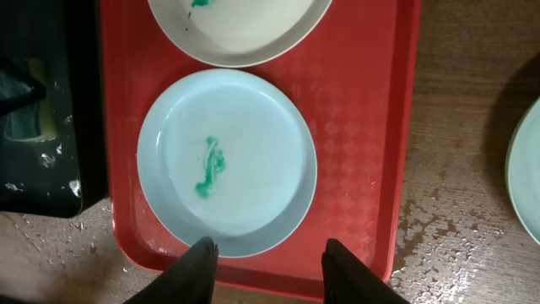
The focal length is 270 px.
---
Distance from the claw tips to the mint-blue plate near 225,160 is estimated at 19.8 cm.
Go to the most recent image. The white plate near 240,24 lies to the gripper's left.
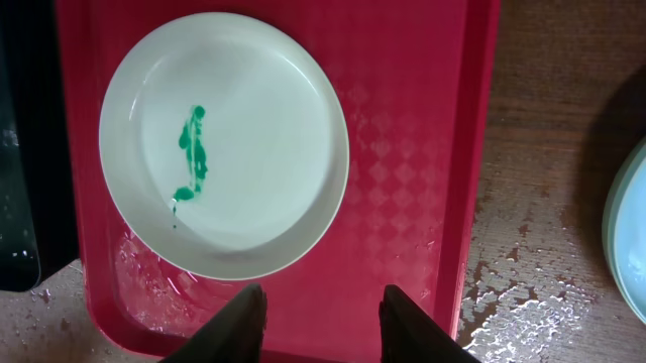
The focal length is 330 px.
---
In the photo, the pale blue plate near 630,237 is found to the right of the gripper.
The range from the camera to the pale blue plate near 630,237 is 20.9 cm.
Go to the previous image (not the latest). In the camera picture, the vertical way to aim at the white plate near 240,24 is up.
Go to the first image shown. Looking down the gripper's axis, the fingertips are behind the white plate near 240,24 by 22.1 cm.
